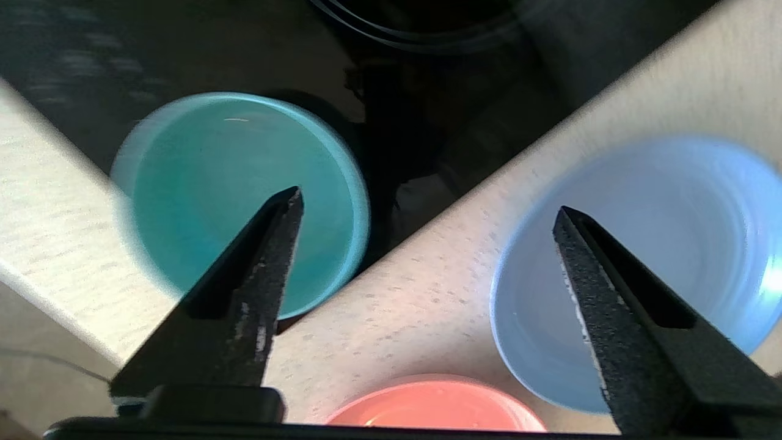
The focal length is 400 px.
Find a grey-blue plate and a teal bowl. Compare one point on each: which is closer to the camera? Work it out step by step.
Grey-blue plate: pixel (660, 244), depth ≈ 27.0 cm
Teal bowl: pixel (201, 184), depth ≈ 23.6 cm
Compare the depths: 23.6 < 27.0
Closer: teal bowl
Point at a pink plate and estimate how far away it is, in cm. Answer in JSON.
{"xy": [437, 409], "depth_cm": 30.0}
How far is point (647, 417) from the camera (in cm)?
7.4
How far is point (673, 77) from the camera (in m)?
0.234
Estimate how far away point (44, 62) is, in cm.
20.5
